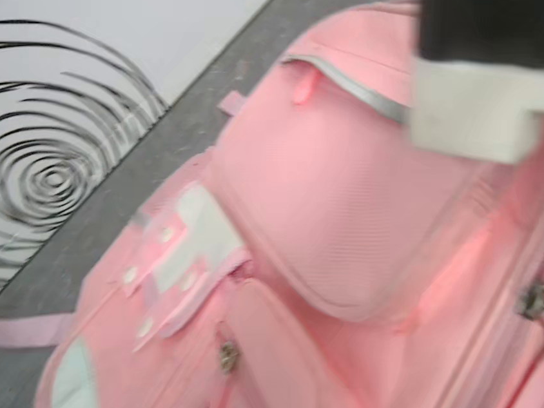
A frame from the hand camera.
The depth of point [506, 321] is 5.3 inches.
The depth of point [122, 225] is 20.5 inches.
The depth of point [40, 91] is 22.2 inches.
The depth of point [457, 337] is 5.7 inches.
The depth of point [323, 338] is 8.0 inches.
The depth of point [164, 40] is 23.9 inches.
